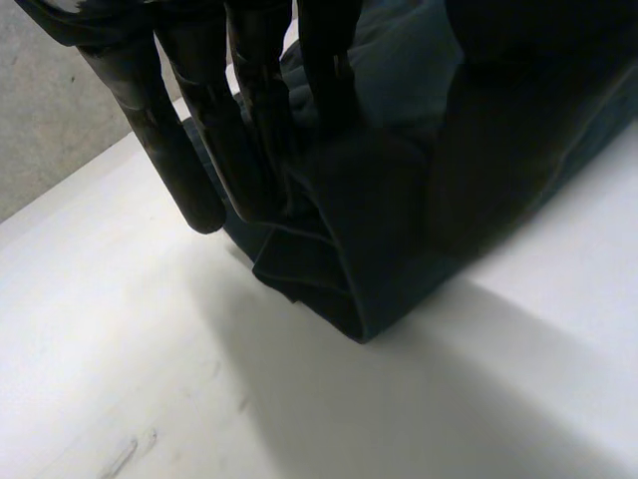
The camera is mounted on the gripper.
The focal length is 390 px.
- please estimate depth for the surface at x=71, y=174
(A) 123.4cm
(B) 261.3cm
(C) 27.5cm
(D) 58.2cm
- (D)
- please estimate depth for the surface at x=111, y=144
(A) 59.6cm
(B) 29.6cm
(C) 119.7cm
(D) 14.7cm
- (A)
- please estimate depth for the surface at x=82, y=136
(A) 91.2cm
(B) 57.3cm
- (B)
- please estimate depth for the surface at x=74, y=103
(A) 98.0cm
(B) 55.4cm
(C) 31.3cm
(D) 173.3cm
- (B)
- please estimate depth for the surface at x=23, y=186
(A) 55.7cm
(B) 33.0cm
(C) 19.5cm
(D) 94.3cm
- (A)
- please estimate depth for the surface at x=131, y=143
(A) 25.5cm
(B) 252.1cm
(C) 54.8cm
(D) 117.5cm
- (C)
- Checking: how far is the surface at x=82, y=136 from the surface at x=23, y=186?
(A) 2.2cm
(B) 3.8cm
(C) 10.8cm
(D) 6.4cm
- (C)
